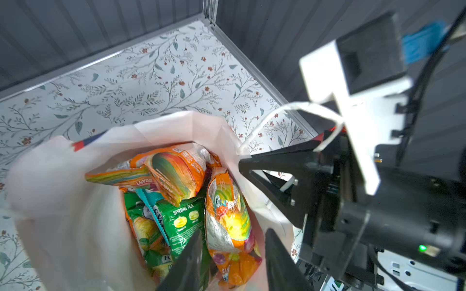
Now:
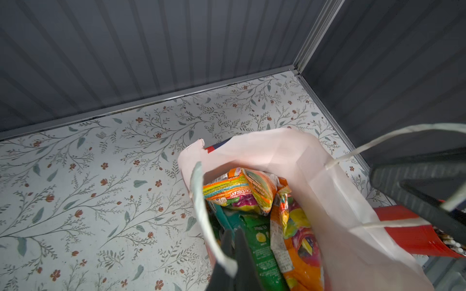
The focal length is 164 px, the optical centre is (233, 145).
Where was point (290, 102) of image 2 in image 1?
[203, 59]
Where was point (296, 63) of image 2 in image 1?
[205, 10]
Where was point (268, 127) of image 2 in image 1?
[182, 94]
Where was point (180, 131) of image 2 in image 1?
[62, 127]
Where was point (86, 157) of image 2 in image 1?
out of view
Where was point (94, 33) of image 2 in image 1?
out of view
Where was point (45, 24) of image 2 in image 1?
out of view
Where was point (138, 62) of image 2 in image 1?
out of view
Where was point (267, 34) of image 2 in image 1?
out of view
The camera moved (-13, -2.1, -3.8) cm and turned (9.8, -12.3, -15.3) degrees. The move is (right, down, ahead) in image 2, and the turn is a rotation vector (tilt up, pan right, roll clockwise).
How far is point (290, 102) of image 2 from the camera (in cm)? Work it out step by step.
Match in image 1: (203, 59)
Lens distortion: small, but non-square pixels can throw off triangulation
Estimated depth: about 61.1 cm
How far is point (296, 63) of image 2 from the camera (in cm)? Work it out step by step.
Match in image 1: (205, 10)
Lens distortion: small, but non-square pixels can throw off triangulation
Estimated depth: about 73.0 cm
